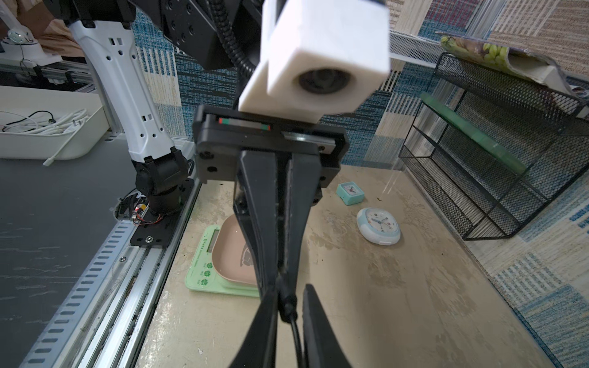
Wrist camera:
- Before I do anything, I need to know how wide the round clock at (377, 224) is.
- Probably around 4.2 inches.
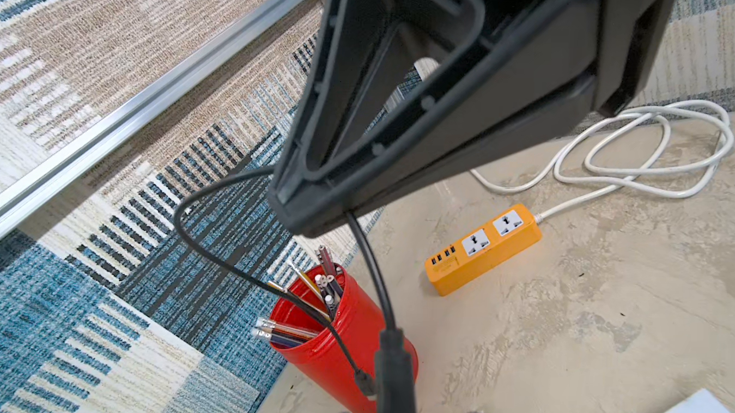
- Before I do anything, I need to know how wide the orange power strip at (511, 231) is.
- Probably around 2.2 inches.
